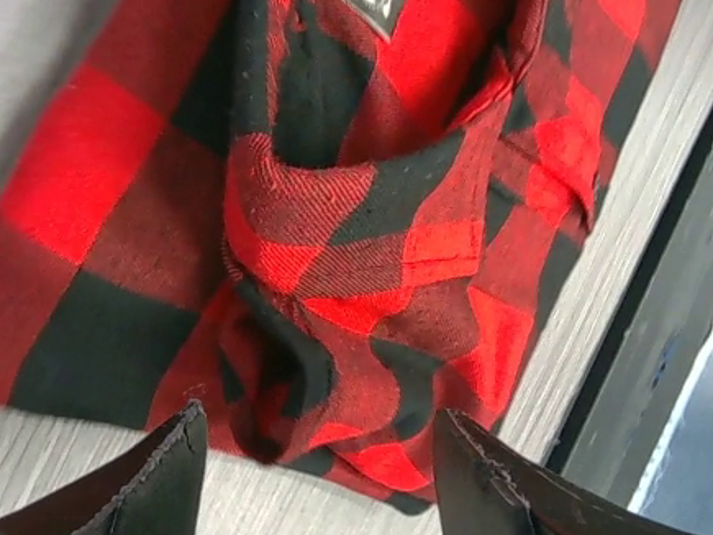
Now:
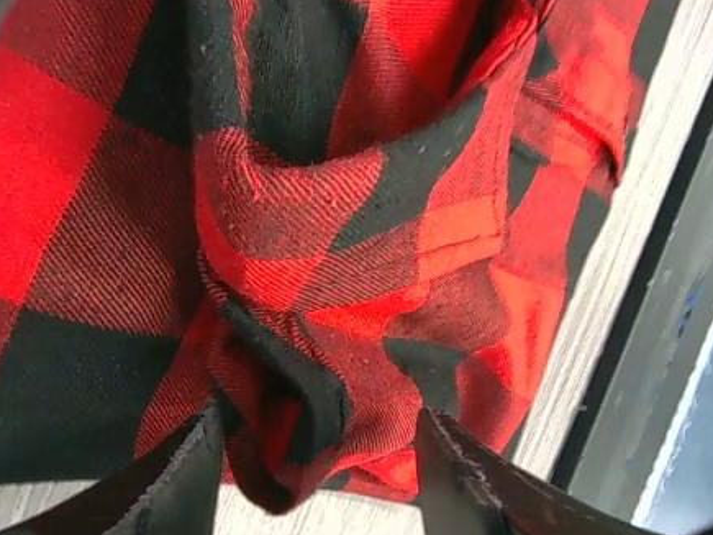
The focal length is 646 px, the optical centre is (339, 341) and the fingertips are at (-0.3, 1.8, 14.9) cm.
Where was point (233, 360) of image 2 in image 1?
[241, 337]
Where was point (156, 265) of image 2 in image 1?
[187, 247]
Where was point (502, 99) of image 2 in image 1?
[481, 142]
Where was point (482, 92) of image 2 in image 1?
[461, 133]
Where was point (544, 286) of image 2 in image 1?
[516, 311]
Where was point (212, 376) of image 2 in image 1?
[221, 351]
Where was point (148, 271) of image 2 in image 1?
[180, 252]
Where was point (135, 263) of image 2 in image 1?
[171, 243]
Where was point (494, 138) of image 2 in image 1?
[474, 174]
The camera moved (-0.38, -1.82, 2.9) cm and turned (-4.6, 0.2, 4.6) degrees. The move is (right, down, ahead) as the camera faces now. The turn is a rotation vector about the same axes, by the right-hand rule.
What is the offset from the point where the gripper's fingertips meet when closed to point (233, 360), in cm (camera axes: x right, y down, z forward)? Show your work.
Match in image 1: (241, 337)
Lens distortion: small
Without the rotation = (241, 337) rotated by (4.6, -0.2, -4.6) degrees = (236, 293)
Parallax in y = 293 − 360 = -67 px
Pixels from centre = 293 − 341 = -48 px
Depth = (focal length × move down − pixels from centre × move ahead) / parallax = (646 × (-1.82) − (-48) × 2.9) / (-67) = (-1175.72 − (-139.2)) / (-67) = -1036.52 / (-67) = 15.5 cm
Right of the camera = (x − centre x) × depth / focal length = (233 − 339) × 15.5 / 646 = -2.5 cm
Down from the camera = (y − centre y) × depth / focal length = (360 − 341) × 15.5 / 646 = 0.5 cm
Offset = (right, down, depth) − fingertips = (-2.5, 0.5, 15.5) − (-0.3, 1.8, 14.9) = (-2.2, -1.3, 0.6) cm
Would the fingertips close on that exact spot? maybe
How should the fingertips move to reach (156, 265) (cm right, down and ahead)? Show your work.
Match in image 1: (187, 247)
Lens distortion: small
Without the rotation = (187, 247) rotated by (4.6, -0.2, -4.6) degrees = (173, 206)
Parallax in y = 206 − 265 = -59 px
Pixels from centre = 206 − 341 = -135 px
Depth = (focal length × move down − pixels from centre × move ahead) / parallax = (646 × (-1.82) − (-135) × 2.9) / (-59) = (-1175.72 − (-391.5)) / (-59) = -784.22 / (-59) = 13.3 cm
Right of the camera = (x − centre x) × depth / focal length = (156 − 339) × 13.3 / 646 = -3.8 cm
Down from the camera = (y − centre y) × depth / focal length = (265 − 341) × 13.3 / 646 = -1.6 cm
Offset = (right, down, depth) − fingertips = (-3.8, -1.6, 13.3) − (-0.3, 1.8, 14.9) = (-3.5, -3.4, -1.6) cm
Would the fingertips close on that exact spot? no
